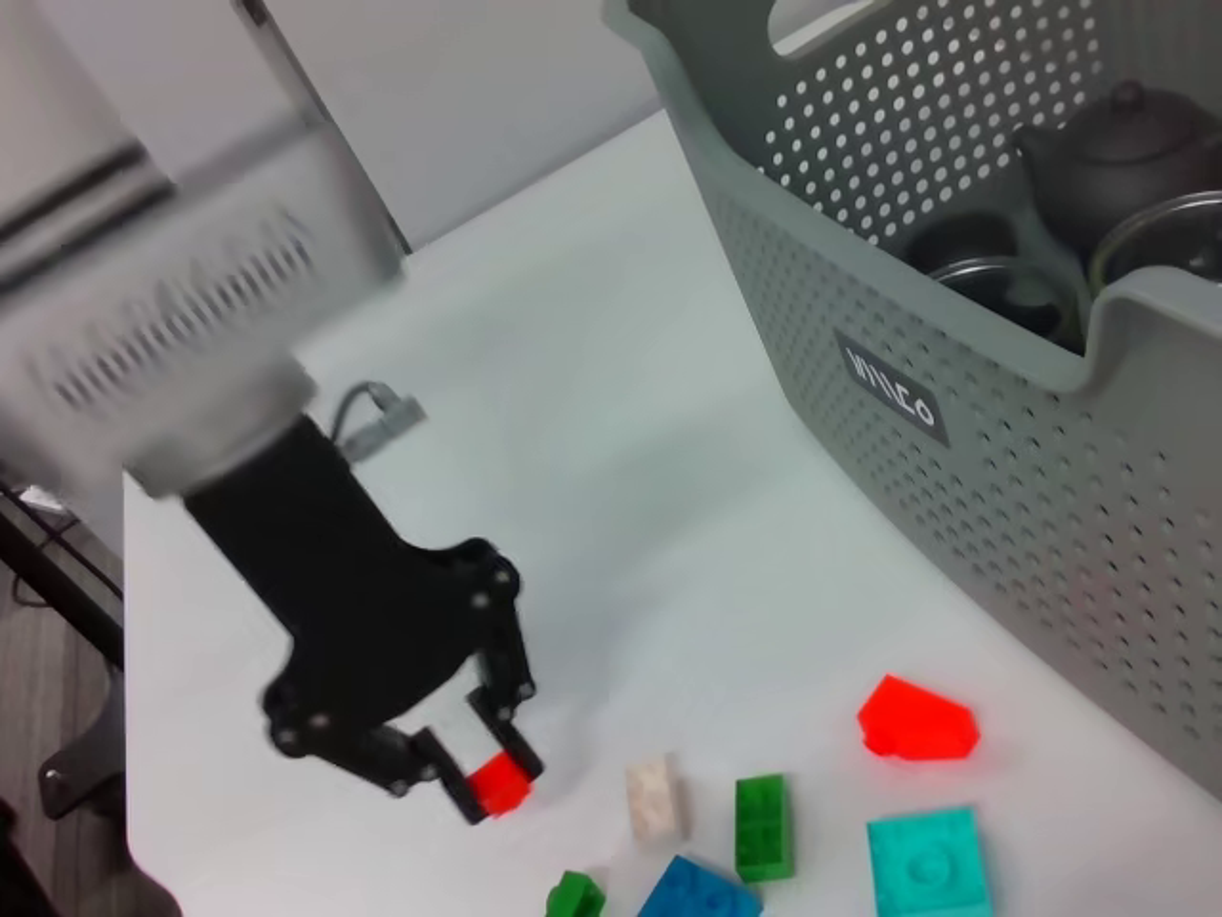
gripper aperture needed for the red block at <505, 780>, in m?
0.018 metres.
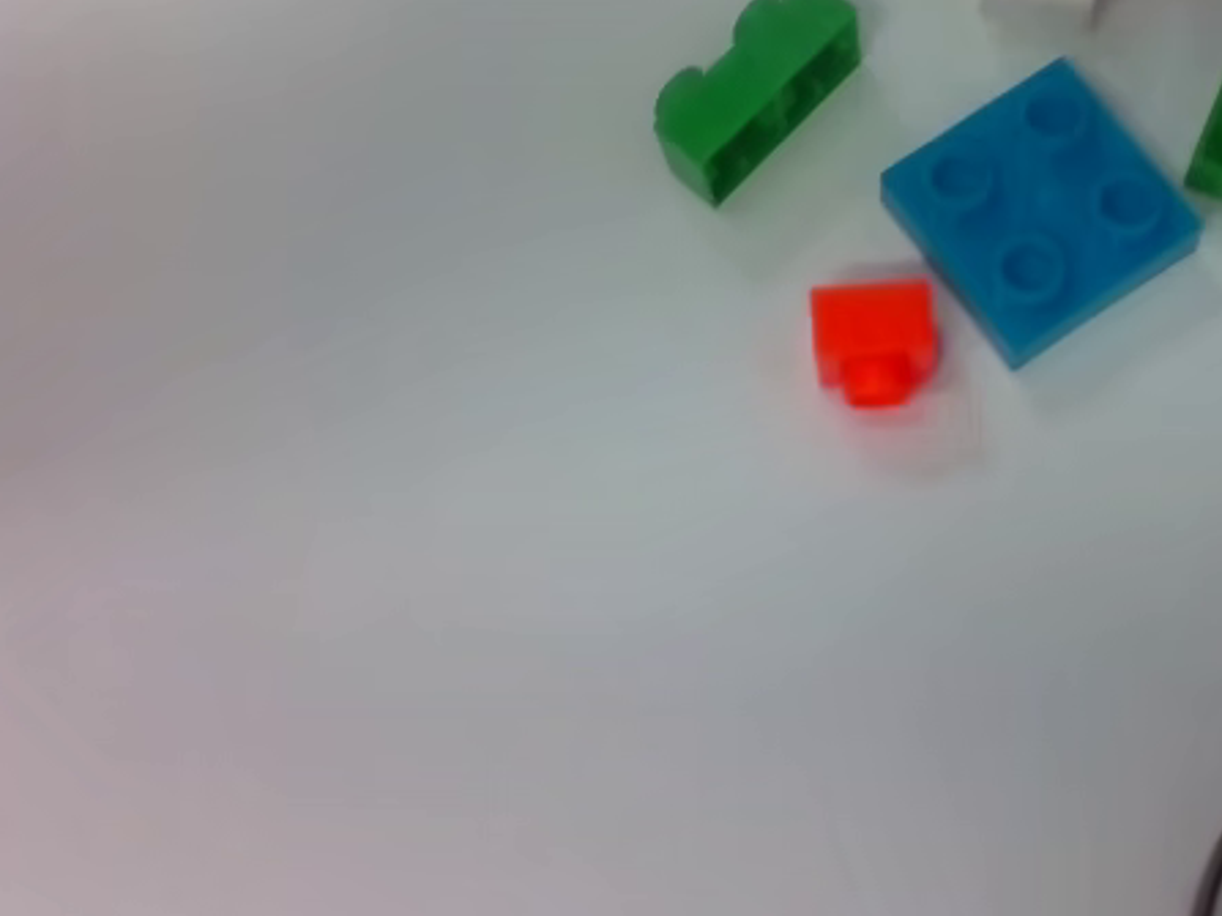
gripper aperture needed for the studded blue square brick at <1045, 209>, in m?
0.031 metres.
